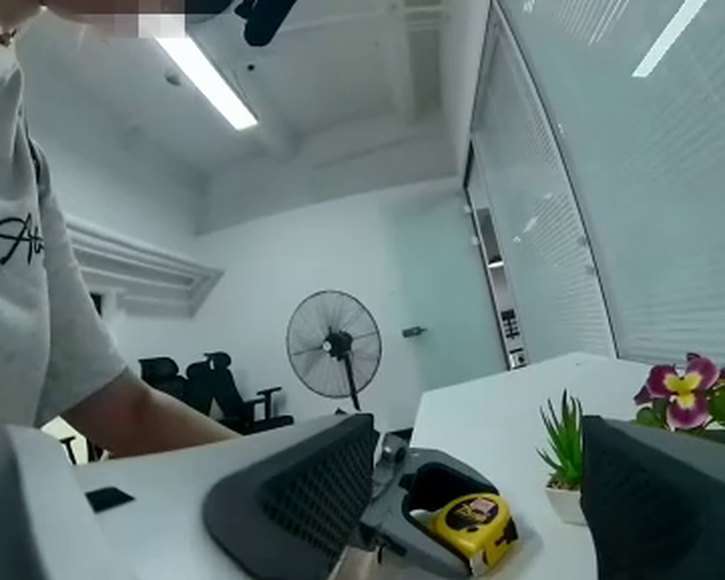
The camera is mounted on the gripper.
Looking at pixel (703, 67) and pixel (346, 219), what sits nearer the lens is pixel (703, 67).
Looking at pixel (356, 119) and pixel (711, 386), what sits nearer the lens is pixel (711, 386).
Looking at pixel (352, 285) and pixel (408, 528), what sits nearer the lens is pixel (408, 528).
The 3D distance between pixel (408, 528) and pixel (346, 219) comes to 301 cm.
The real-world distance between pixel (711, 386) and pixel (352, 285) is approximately 290 cm.
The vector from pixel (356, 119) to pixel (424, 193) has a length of 124 cm.
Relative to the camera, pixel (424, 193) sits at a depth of 294 cm.
